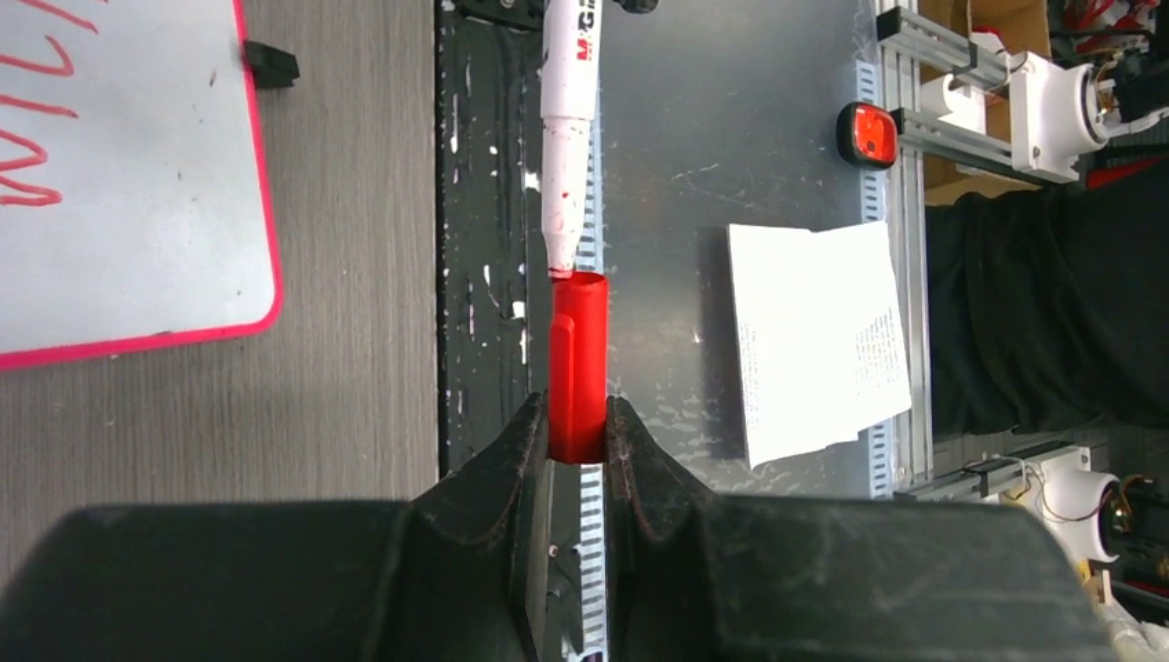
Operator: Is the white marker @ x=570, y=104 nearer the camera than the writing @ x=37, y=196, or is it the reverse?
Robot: white marker
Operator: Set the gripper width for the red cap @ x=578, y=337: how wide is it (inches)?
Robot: 0.4
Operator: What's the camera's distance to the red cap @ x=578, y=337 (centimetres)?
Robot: 11.7
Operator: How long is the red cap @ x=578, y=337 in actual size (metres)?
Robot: 0.039
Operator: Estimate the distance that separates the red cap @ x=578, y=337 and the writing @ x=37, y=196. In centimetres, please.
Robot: 22.6
